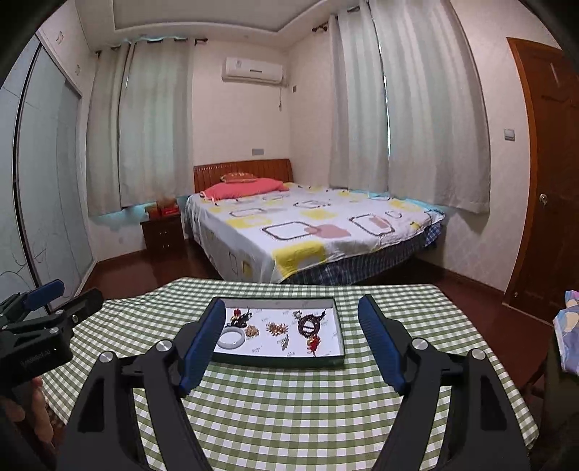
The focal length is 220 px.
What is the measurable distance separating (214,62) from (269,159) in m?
1.68

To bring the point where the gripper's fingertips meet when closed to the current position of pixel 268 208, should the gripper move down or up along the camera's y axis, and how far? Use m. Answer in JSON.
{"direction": "up", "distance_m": 0.294}

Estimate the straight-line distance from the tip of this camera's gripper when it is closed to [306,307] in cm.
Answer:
47.5

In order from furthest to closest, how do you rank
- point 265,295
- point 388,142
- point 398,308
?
point 388,142 > point 265,295 > point 398,308

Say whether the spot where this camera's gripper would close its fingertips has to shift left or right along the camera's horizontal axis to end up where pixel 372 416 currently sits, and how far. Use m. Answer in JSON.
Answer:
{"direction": "right", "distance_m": 0.133}

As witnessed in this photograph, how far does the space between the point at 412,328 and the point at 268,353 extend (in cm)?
35.2

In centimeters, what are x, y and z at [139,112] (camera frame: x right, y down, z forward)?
(-173.7, -149.4, 173.2)

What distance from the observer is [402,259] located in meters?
1.27

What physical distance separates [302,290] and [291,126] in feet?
9.46

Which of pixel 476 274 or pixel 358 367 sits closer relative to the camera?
pixel 358 367

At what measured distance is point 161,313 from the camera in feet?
1.82

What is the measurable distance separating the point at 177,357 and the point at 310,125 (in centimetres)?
299.4

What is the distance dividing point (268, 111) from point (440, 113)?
7.639 feet

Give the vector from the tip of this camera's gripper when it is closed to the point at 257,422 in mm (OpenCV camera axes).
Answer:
(-59, 259, 148)

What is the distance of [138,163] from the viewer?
1.93 m

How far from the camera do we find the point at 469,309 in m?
1.15

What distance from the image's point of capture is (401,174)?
167.1 cm

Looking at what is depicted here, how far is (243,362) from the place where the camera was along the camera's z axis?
397 mm

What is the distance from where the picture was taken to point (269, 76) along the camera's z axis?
2430 millimetres

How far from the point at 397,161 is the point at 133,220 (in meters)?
2.85

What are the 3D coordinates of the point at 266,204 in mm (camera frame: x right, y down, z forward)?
(-200, -312, 1737)

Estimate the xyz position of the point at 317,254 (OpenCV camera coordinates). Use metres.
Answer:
(0.097, 0.041, 0.849)

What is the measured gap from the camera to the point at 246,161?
2.75m

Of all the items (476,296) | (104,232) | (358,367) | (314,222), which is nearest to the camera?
(358,367)

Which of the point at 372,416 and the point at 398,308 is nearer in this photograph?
the point at 372,416

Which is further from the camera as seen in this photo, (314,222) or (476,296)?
(476,296)

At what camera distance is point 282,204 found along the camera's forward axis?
167.3 centimetres
